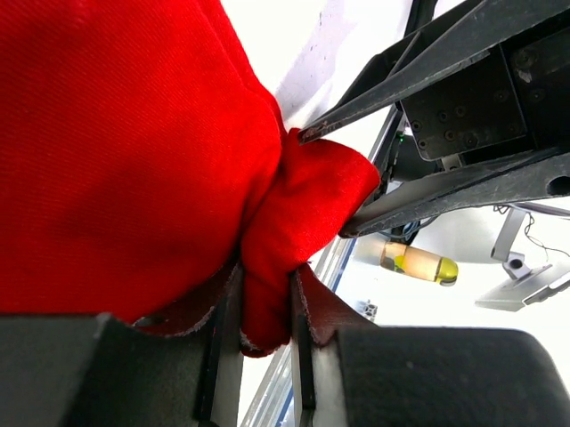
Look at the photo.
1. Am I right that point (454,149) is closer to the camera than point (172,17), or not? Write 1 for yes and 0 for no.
0
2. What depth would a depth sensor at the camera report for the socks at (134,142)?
8.2 centimeters
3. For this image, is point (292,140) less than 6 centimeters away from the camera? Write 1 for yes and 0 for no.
0
